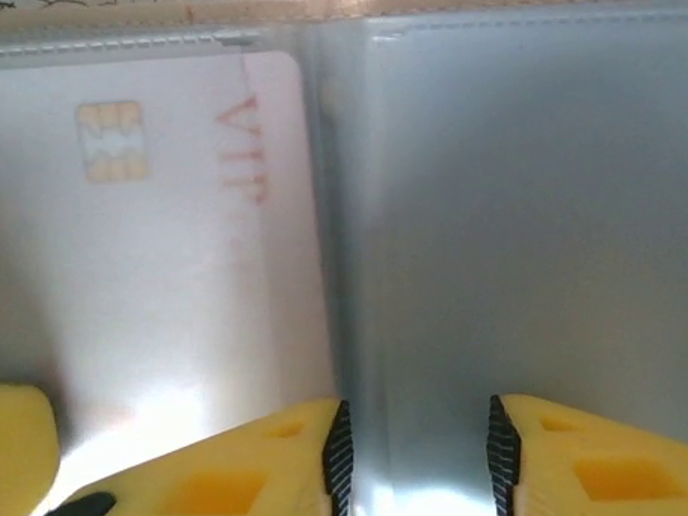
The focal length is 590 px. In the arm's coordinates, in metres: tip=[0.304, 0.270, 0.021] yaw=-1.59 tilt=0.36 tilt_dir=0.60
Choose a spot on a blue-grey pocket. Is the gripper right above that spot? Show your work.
Blue-grey pocket: at (562, 230)
Where the gripper would land: (429, 404)
Error right in the image ≈ 0.020 m
Error up in the image ≈ 0.030 m
Image right, in the arm's axes = (cos(yaw), sin(yaw)) = (cos(-1.59), sin(-1.59)) = (-0.019, -1.000)
Image up, in the arm's axes = (-sin(yaw), cos(yaw)) = (1.000, -0.019)
Move = error right × image right + error up × image up = 0.020 × (-0.019, -1.000) + 0.030 × (1.000, -0.019) = (0.030, -0.021) m
Goal = tip + move = (0.304, 0.270) + (0.030, -0.021) = (0.334, 0.249) m
Distance to move = √(0.030² + (-0.021)²) = 0.037 m
Lined up (within 0.02 m)? 0.037 ≥ 0.02, so no
